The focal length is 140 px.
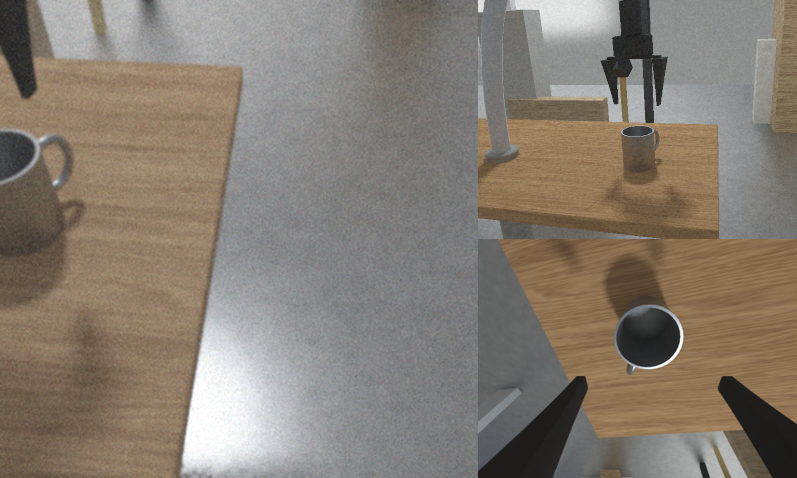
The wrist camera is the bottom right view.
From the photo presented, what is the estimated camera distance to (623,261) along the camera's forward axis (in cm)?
20.0

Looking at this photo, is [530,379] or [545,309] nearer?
[545,309]

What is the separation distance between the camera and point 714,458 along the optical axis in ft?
6.13

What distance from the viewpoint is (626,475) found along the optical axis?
2206mm

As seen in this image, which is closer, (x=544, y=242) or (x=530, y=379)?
(x=544, y=242)

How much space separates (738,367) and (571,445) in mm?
2229

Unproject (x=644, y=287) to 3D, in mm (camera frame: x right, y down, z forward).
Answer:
(11, -113, 217)

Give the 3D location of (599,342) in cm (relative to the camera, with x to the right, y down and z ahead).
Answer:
(-7.4, -3.2, 26.6)

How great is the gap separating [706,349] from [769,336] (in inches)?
4.17

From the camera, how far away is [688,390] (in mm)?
318

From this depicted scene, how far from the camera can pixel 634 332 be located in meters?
0.25

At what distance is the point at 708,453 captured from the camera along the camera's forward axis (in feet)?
5.97

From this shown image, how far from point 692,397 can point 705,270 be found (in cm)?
25.4

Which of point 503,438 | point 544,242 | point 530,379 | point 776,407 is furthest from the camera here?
point 503,438

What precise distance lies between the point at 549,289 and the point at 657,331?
0.635 ft

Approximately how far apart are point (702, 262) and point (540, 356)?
136.3 centimetres

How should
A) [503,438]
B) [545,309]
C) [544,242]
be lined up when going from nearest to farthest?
[544,242], [545,309], [503,438]

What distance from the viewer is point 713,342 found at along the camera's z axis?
0.852 ft

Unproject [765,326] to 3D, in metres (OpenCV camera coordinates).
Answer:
(0.219, -0.055, 0.242)

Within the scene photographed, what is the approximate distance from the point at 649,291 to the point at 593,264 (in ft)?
0.31

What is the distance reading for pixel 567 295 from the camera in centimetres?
22.6

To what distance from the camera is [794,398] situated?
0.32m
